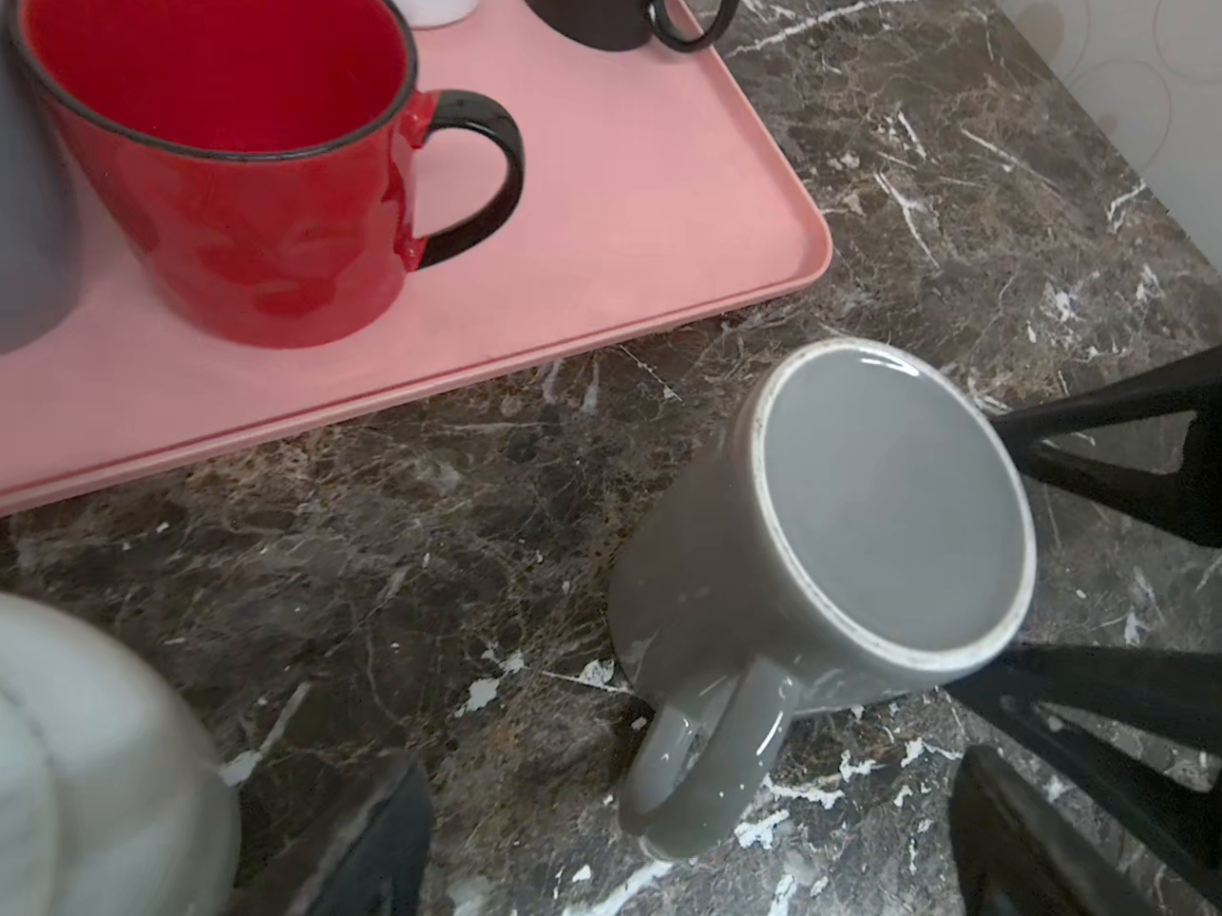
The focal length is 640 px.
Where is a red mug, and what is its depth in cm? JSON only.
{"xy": [214, 54], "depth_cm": 19.6}
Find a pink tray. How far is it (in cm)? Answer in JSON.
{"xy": [664, 228], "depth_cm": 31.0}
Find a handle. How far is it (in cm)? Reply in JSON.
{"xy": [739, 743], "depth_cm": 13.4}
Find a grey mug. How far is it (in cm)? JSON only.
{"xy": [772, 564], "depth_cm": 12.6}
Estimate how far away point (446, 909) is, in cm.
17.4
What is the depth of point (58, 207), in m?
0.176
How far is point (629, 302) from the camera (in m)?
0.283
